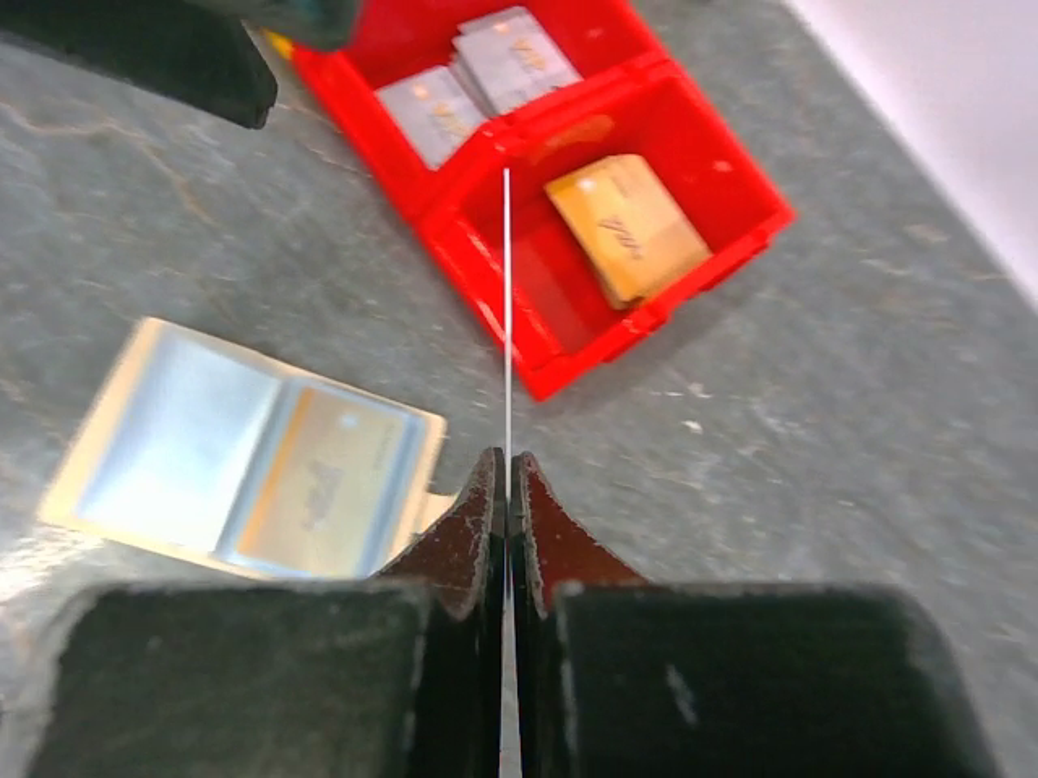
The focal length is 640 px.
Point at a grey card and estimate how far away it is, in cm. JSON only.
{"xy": [518, 55], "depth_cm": 41.1}
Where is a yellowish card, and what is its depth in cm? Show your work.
Position in the image: (326, 478)
Endpoints: (290, 567), (357, 405)
Size in pixels = sqrt((357 - 290)**2 + (567 - 405)**2) = 175 px
Real size ~ 8.4 cm
Distance = focal length * real size / size in pixels = 640 * 8.4 / 175 = 30.7 cm
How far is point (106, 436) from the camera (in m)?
0.296
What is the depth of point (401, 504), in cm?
31.8
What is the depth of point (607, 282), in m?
0.377
